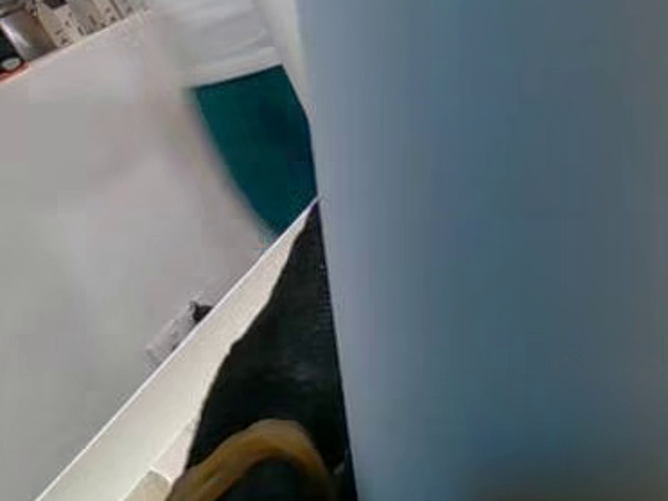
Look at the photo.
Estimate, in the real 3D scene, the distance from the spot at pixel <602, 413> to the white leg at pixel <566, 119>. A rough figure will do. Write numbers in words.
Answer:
Three centimetres
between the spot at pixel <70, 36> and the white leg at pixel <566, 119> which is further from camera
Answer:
The spot at pixel <70, 36>
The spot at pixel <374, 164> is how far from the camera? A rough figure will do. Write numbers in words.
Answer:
Six centimetres
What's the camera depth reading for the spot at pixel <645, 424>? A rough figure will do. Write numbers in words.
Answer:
Six centimetres
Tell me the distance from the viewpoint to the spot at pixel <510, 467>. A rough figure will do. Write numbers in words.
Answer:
Six centimetres
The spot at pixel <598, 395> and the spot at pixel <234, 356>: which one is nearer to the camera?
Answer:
The spot at pixel <598, 395>
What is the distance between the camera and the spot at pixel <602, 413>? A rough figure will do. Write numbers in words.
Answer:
Six centimetres
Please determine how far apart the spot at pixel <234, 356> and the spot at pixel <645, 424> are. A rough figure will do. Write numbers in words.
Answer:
Four centimetres
